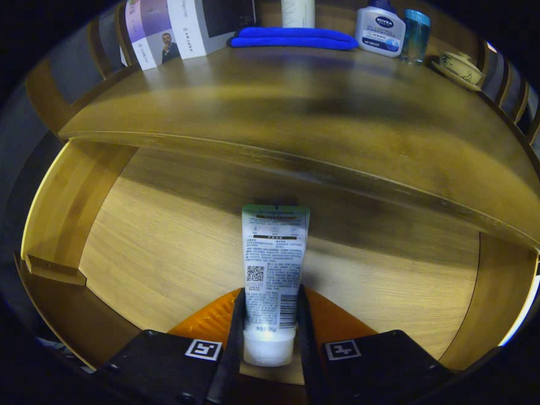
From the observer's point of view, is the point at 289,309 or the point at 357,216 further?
the point at 357,216

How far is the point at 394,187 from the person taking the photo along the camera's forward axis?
2.47 inches

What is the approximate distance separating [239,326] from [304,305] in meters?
0.040

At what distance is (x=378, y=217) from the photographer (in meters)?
0.168

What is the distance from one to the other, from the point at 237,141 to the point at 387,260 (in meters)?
0.161

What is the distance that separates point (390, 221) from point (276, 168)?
146 millimetres

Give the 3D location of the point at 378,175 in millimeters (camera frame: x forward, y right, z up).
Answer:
(64, 38, 11)

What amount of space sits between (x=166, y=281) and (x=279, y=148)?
170 millimetres

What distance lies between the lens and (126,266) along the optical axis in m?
0.167

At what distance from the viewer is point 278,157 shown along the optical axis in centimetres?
7.3

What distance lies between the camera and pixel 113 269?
166mm

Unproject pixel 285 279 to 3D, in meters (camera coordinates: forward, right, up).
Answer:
(0.111, 0.009, -0.052)

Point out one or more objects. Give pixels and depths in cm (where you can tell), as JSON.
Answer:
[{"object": "jar", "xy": [416, 36]}, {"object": "box", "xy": [185, 17]}, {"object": "folded cloth", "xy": [293, 39]}, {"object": "countertop", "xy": [308, 122]}, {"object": "open drawer", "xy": [160, 246], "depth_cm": 17.5}, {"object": "tube", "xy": [273, 271], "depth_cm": 11.1}]

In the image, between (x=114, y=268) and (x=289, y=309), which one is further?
(x=114, y=268)

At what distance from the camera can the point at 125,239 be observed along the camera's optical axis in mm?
181

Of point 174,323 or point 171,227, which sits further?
point 171,227

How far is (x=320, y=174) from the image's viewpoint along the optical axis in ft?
0.230

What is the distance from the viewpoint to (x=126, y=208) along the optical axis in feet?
0.653
